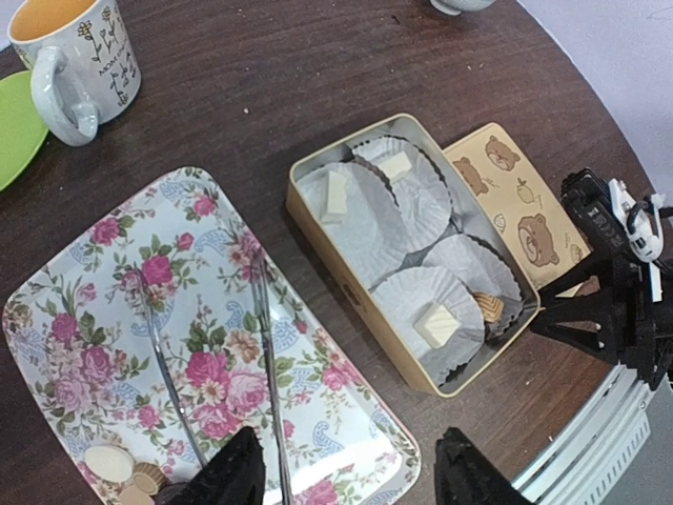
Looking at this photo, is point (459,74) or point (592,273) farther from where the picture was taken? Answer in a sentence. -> Ranking point (459,74) and point (592,273) by depth, the farther comes out as point (459,74).
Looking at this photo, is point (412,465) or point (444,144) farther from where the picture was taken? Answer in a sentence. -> Ranking point (412,465) and point (444,144) by depth, the farther comes out as point (444,144).
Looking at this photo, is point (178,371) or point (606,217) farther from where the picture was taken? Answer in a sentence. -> Ranking point (178,371) and point (606,217) by depth, the farther comes out as point (178,371).
